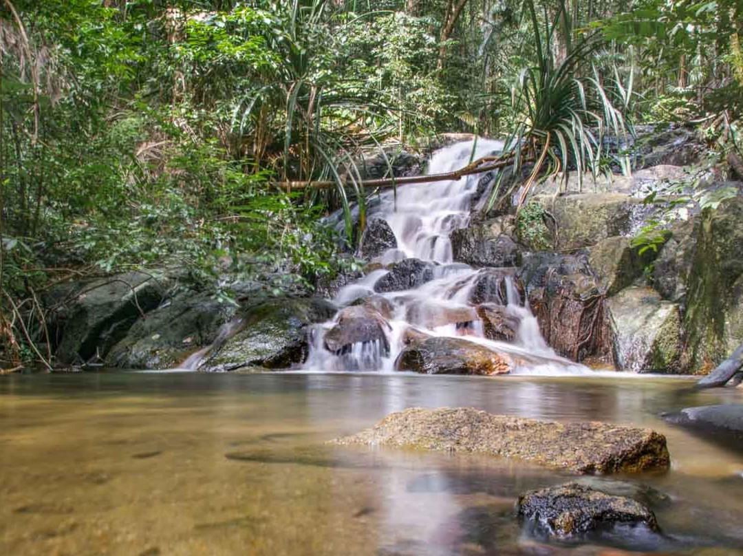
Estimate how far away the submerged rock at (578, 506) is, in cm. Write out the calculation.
Endpoints: (518, 515), (649, 508)
Real size ≈ 33.7 cm
Size in pixels = sqrt((649 - 518)^2 + (515 - 508)^2) = 131 px
Focal length ≈ 630 px
Depth = focal length * real size / size in pixels = 630 * 33.7 / 131 = 162.1 cm
